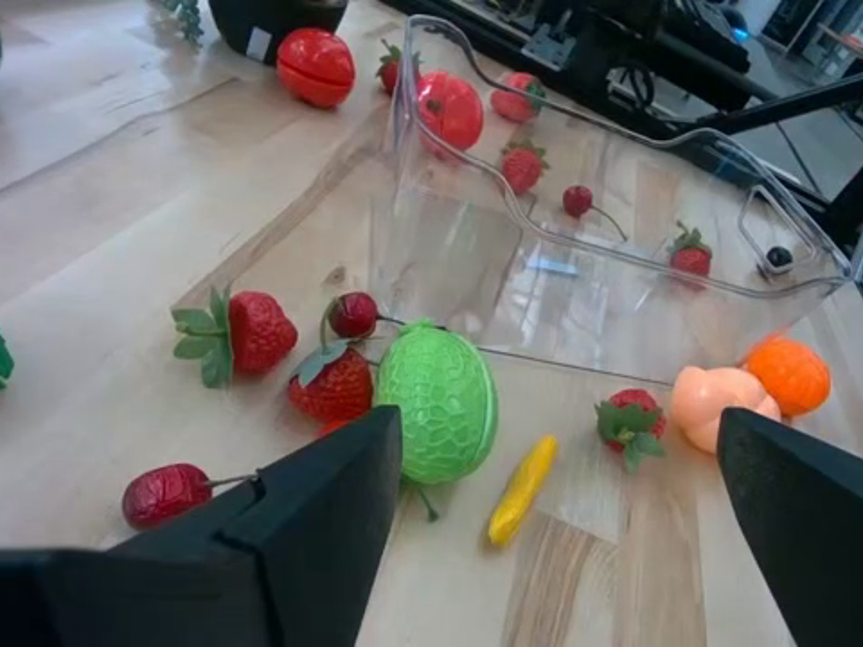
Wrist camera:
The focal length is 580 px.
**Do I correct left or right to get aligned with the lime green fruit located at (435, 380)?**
From the hand's current position, the lime green fruit located at (435, 380) is to the left.

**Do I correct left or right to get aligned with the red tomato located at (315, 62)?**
From the hand's current position, the red tomato located at (315, 62) is to the left.

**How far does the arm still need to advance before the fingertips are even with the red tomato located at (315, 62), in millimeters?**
The fingertips would draw level with the red tomato located at (315, 62) after a forward move of 289 millimeters.

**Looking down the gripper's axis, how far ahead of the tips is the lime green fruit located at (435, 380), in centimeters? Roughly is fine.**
Ignoring sideways offset, the lime green fruit located at (435, 380) is ahead of the fingertips along the gripper's pointing direction by 9 centimeters.

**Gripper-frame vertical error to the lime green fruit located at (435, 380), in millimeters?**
The up/down offset of the lime green fruit located at (435, 380) from the tool axis, in the end effector's frame, is 32 millimeters down.

